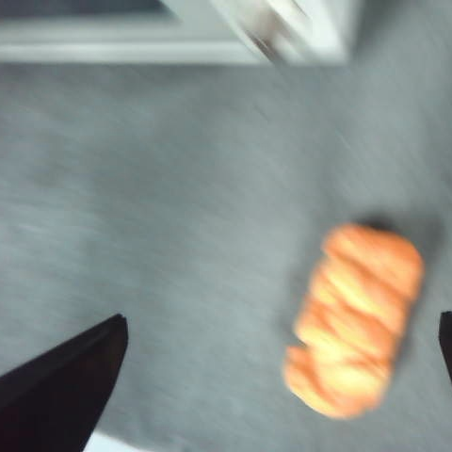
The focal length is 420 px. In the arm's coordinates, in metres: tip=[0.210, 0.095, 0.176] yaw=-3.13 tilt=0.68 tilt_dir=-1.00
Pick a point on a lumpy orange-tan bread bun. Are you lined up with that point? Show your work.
Lumpy orange-tan bread bun: at (363, 289)
Spot straight below the gripper: (369, 318)
Error right in the image: about -0.003 m
Error up in the image: about 0.016 m
Image right, in the arm's axes = (cos(yaw), sin(yaw)) = (cos(-3.13), sin(-3.13)) = (-1.000, -0.012)
Image up, in the arm's axes = (-sin(yaw), cos(yaw)) = (0.012, -1.000)
Move = error right * image right + error up * image up = -0.003 * (-1.000, -0.012) + 0.016 * (0.012, -1.000) = (0.003, -0.016) m
Target = tip + move = (0.210, 0.095) + (0.003, -0.016) = (0.213, 0.079) m
Length of the move = sqrt(0.003^2 + (-0.016)^2) = 0.016 m
Lined up (within 0.02 m)? 0.016 < 0.02, so yes
